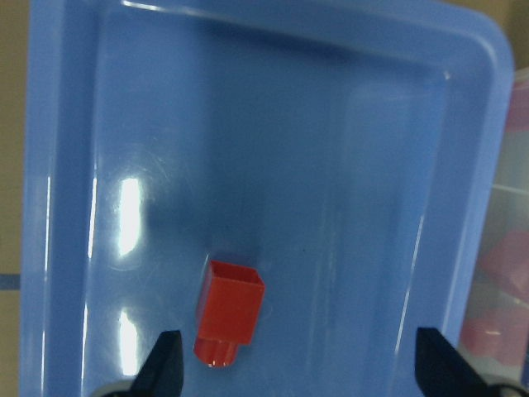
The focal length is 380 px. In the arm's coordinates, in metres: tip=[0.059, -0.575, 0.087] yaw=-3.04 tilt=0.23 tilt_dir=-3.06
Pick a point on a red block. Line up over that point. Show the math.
Red block: pixel (232, 294)
Spot straight below the gripper: (266, 291)
Offset right in the image ≈ -0.019 m
Offset up in the image ≈ 0.000 m
Image right, in the arm's axes = (cos(yaw), sin(yaw)) = (cos(-3.04), sin(-3.04)) = (-0.995, -0.101)
Image up, in the arm's axes = (-sin(yaw), cos(yaw)) = (0.101, -0.995)
Move = offset right · image right + offset up · image up = -0.019 · (-0.995, -0.101) + 0.000 · (0.101, -0.995) = (0.019, 0.002) m
Goal = tip + move = (0.059, -0.575) + (0.019, 0.002) = (0.078, -0.573) m
Length of the move = √(0.019² + 0.002²) = 0.019 m
Lined up before moving (within 0.02 m)? 0.019 < 0.02, so yes
